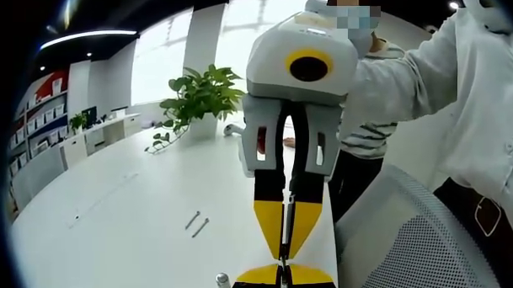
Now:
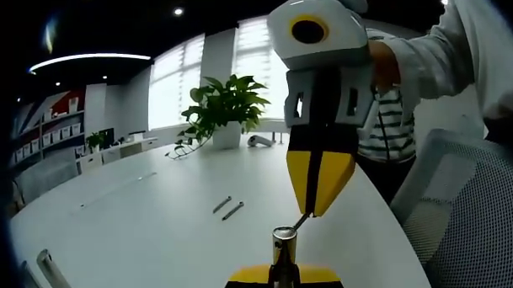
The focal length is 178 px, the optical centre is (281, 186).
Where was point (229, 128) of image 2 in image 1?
[205, 120]
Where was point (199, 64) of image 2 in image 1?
[185, 39]
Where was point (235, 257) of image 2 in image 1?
[201, 272]
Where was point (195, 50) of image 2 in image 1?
[182, 25]
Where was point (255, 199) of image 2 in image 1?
[219, 213]
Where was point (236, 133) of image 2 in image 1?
[212, 124]
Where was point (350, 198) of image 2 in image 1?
hidden
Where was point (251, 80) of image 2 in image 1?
[229, 71]
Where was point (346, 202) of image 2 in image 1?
hidden
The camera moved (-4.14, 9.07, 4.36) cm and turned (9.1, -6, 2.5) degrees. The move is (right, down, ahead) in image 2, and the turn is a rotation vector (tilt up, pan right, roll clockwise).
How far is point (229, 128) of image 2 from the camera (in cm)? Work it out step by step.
In image 1: (205, 120)
Lens distortion: too large to triangulate
Depth ≈ 73.1 cm
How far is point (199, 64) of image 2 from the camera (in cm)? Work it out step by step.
In image 1: (185, 39)
Lens distortion: too large to triangulate
Depth ≈ 241.1 cm
